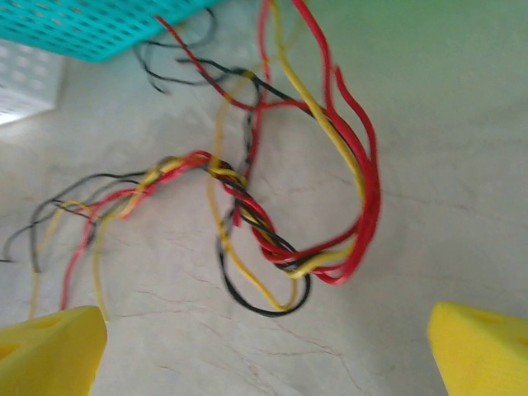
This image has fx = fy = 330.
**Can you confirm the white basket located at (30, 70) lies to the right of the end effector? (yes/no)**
No

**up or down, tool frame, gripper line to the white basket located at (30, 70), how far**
Up 4.8 cm

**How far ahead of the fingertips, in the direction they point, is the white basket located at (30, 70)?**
About 25.6 cm

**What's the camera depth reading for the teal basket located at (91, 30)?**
About 23.9 cm

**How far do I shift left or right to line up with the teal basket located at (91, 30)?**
Left 12.8 cm

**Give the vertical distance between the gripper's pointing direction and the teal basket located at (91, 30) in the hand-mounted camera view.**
Up 7.9 cm

